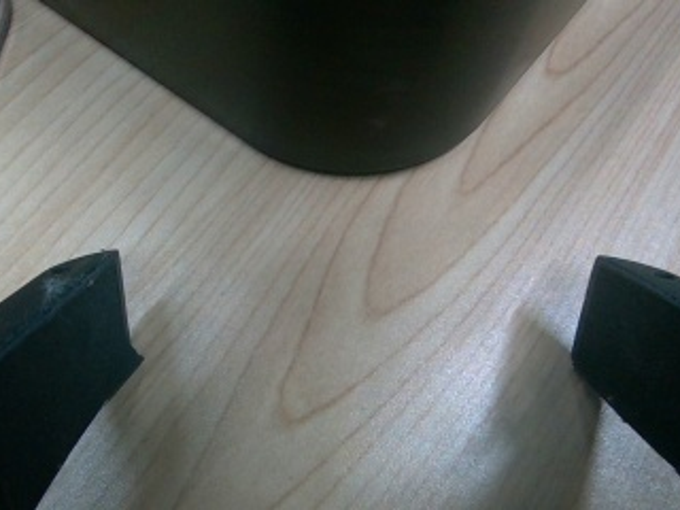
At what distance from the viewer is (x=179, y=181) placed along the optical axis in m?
0.110

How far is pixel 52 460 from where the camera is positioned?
0.064 m

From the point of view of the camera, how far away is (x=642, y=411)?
2.92 inches

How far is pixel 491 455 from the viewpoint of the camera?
8.9 cm

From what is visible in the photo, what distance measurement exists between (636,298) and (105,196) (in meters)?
0.109

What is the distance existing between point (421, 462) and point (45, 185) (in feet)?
0.346

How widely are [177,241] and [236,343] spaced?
2.8 cm

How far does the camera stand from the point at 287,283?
0.101 metres

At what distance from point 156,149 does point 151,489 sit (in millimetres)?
78

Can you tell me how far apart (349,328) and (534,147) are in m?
0.068

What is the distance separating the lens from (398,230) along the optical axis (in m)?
0.108

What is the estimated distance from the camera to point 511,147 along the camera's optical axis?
12.1 cm

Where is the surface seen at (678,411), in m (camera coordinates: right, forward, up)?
(0.048, 0.068, -0.022)

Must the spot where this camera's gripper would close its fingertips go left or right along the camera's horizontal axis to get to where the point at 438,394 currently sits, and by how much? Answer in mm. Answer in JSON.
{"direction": "right", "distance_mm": 18}

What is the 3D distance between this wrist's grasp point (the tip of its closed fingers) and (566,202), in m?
0.056

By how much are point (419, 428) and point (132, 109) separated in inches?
4.13

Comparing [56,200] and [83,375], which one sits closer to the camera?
[83,375]

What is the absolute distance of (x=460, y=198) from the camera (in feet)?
0.371

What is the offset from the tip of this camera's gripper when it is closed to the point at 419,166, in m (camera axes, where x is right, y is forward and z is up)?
(0.018, 0.002, 0.029)

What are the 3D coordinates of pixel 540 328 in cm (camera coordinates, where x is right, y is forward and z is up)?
(4.2, 10.0, -1.6)

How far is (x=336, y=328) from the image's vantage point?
97mm

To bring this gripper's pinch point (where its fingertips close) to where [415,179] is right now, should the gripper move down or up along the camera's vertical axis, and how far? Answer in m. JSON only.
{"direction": "up", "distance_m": 0.026}

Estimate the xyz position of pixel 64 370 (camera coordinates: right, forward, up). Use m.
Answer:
(-0.041, 0.066, -0.017)

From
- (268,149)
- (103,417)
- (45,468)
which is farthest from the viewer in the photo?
(268,149)

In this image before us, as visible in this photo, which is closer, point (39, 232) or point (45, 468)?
point (45, 468)

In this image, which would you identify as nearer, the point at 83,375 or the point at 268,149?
the point at 83,375

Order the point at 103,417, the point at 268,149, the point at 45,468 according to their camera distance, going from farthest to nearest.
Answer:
1. the point at 268,149
2. the point at 103,417
3. the point at 45,468
